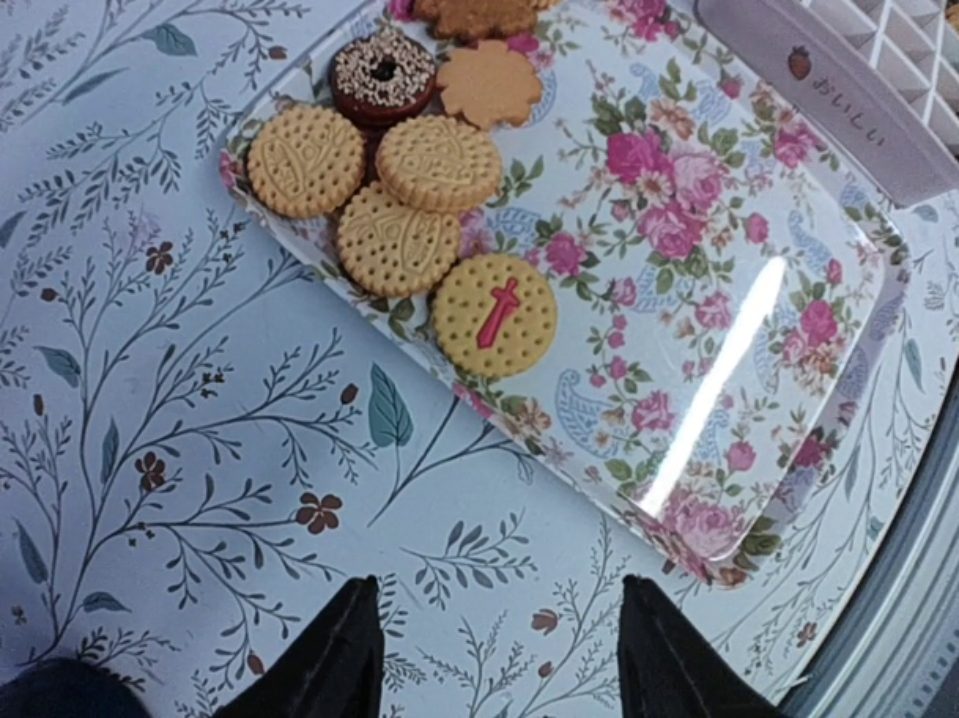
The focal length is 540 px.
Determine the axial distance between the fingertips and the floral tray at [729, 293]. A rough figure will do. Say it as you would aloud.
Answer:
six inches
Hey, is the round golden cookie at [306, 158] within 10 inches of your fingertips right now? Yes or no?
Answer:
yes
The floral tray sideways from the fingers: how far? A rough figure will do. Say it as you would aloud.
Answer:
right: four inches
